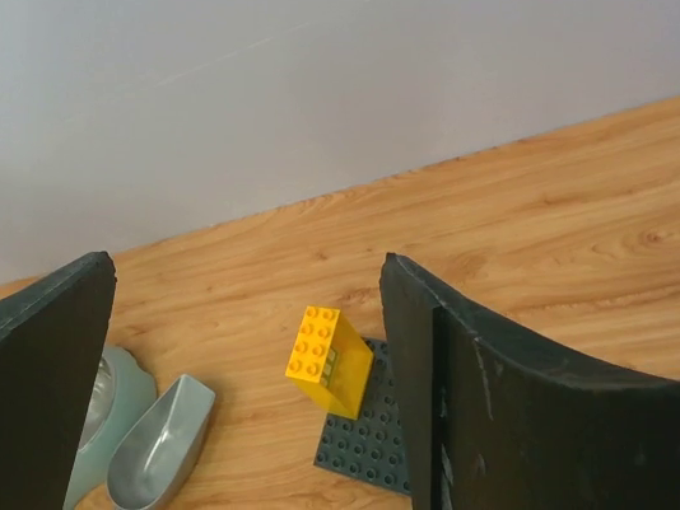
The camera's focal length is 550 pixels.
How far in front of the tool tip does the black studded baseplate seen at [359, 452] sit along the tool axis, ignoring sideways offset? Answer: 5.6cm forward.
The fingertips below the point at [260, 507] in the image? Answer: No.
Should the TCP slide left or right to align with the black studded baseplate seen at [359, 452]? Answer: I'd say right.
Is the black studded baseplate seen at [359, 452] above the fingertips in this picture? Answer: No.
